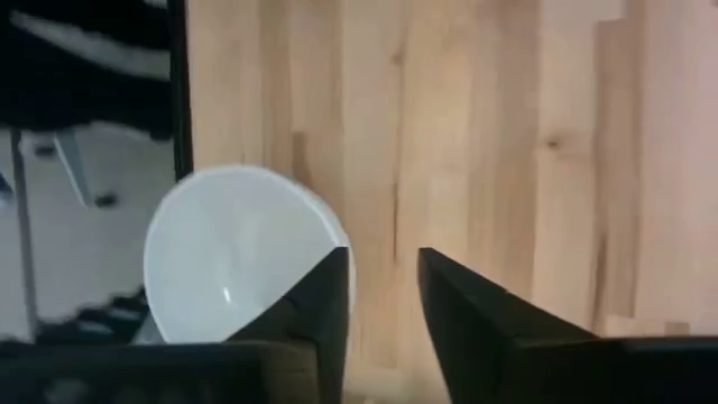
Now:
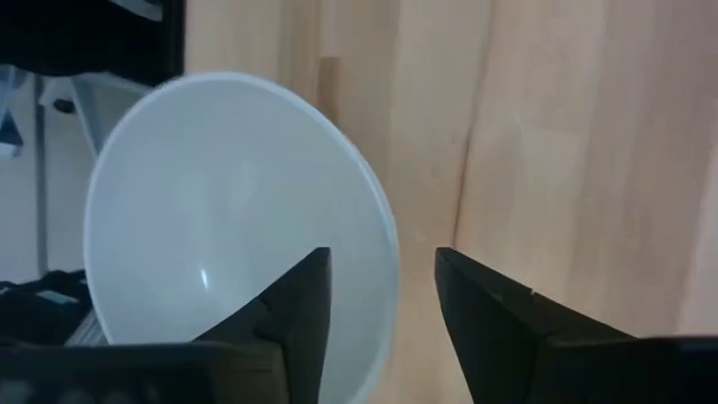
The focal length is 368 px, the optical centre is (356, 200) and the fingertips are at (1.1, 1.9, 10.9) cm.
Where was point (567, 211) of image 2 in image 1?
[461, 224]
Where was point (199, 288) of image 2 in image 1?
[224, 304]
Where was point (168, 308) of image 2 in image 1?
[206, 319]
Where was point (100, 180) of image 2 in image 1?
[153, 241]
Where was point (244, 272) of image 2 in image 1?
[255, 290]
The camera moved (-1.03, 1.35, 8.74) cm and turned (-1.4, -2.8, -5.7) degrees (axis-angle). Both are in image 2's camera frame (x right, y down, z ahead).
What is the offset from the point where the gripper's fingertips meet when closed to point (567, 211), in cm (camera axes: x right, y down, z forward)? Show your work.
Match in image 1: (461, 224)
Lens distortion: small
Corrected for the turn = (461, 224) rotated by (1.4, 2.8, 5.7) degrees = (478, 227)
Parallax in x = 478 - 567 = -89 px
Pixels from centre = 478 - 356 = 122 px
Depth = (focal length * move right - pixels from centre * move ahead) / parallax = (368 * (-1.03) - 122 * 8.74) / (-89) = (-379.04 - 1066.28) / (-89) = -1445.32 / (-89) = 16.2 cm
Right of the camera = (x - centre x) * depth / focal length = (567 - 356) * 16.2 / 368 = 9.3 cm
Down from the camera = (y - centre y) * depth / focal length = (211 - 200) * 16.2 / 368 = 0.5 cm
Offset = (right, down, depth) - fingertips = (9.3, 0.5, 16.2) - (1.1, 1.9, 10.9) = (8.2, -1.4, 5.3) cm
If I closed now, would that point be between the fingertips? no
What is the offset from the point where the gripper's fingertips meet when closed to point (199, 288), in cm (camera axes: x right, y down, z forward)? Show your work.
Match in image 1: (224, 304)
Lens distortion: small
Corrected for the turn = (224, 304) rotated by (1.4, 2.8, 5.7) degrees = (236, 280)
Parallax in x = 236 - 199 = 37 px
Pixels from centre = 236 - 356 = -120 px
Depth = (focal length * move right - pixels from centre * move ahead) / parallax = (368 * (-1.03) - (-120) * 8.74) / 37 = (-379.04 - (-1048.8)) / 37 = 669.76 / 37 = 18.1 cm
Right of the camera = (x - centre x) * depth / focal length = (199 - 356) * 18.1 / 368 = -7.7 cm
Down from the camera = (y - centre y) * depth / focal length = (288 - 200) * 18.1 / 368 = 4.3 cm
Offset = (right, down, depth) - fingertips = (-7.7, 4.3, 18.1) - (1.1, 1.9, 10.9) = (-8.8, 2.4, 7.2) cm
If I closed now, would that point be between the fingertips? no
